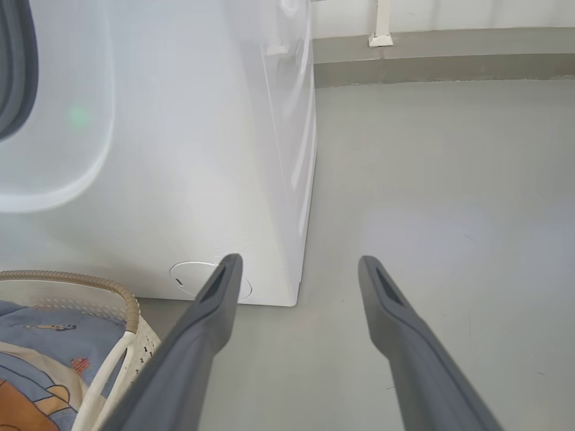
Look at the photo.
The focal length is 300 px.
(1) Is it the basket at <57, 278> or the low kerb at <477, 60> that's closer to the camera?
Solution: The basket.
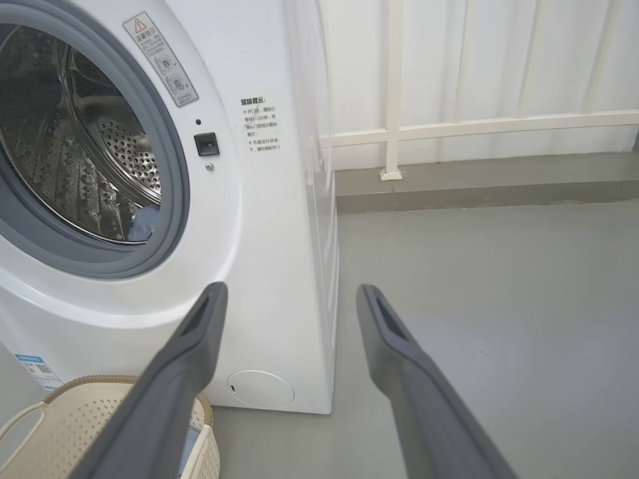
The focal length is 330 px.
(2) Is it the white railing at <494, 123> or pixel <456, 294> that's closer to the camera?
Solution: Pixel <456, 294>.
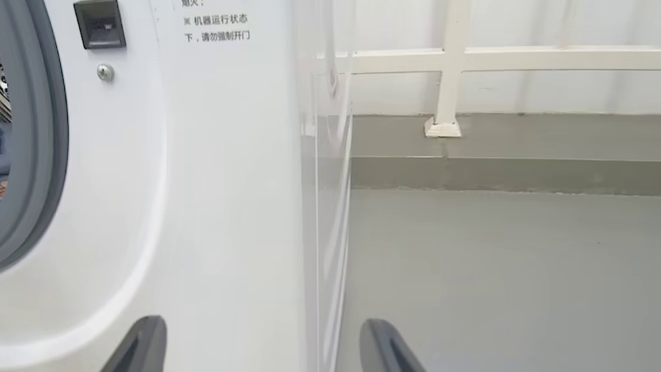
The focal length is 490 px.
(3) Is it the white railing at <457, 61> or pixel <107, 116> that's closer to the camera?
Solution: Pixel <107, 116>.
